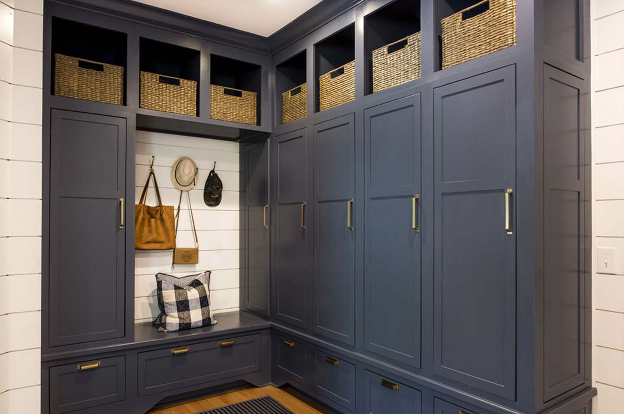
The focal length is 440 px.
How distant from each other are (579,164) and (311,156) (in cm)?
164

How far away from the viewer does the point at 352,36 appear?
309 centimetres

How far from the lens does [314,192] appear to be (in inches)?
120

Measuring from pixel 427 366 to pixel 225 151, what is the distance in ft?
8.15

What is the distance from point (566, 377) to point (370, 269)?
1094mm

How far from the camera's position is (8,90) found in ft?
6.97

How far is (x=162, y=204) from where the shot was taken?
3.50m

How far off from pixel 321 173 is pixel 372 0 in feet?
3.67

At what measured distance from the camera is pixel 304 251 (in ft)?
10.3

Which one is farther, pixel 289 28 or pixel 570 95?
pixel 289 28

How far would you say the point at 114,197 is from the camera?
2842 mm

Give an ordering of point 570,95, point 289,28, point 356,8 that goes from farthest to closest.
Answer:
1. point 289,28
2. point 356,8
3. point 570,95

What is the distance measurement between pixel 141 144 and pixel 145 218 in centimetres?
59

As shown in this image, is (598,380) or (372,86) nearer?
(598,380)

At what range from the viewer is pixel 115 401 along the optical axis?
2830 millimetres

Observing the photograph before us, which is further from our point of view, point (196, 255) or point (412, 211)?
point (196, 255)

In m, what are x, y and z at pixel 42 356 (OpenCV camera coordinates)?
(-1.61, 0.89, 2.60)

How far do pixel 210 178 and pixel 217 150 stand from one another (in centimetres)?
27

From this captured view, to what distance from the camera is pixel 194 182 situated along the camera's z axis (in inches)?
144

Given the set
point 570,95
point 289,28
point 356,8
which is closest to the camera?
point 570,95

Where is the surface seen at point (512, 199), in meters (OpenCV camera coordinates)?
(0.86, -0.03, 1.87)

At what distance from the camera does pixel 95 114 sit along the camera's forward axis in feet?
9.16

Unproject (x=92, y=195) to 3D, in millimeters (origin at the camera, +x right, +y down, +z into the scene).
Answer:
(-1396, -73, 2771)
